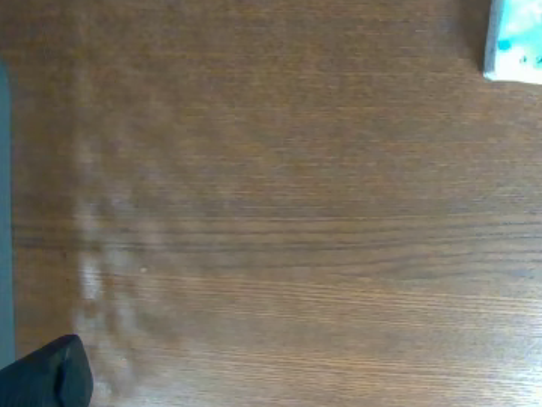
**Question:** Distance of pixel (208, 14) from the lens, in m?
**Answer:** 0.275 metres.

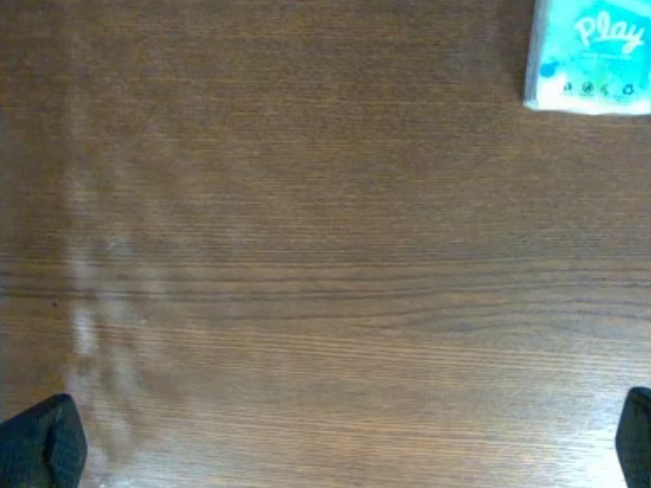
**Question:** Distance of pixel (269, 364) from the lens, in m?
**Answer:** 0.306 metres.

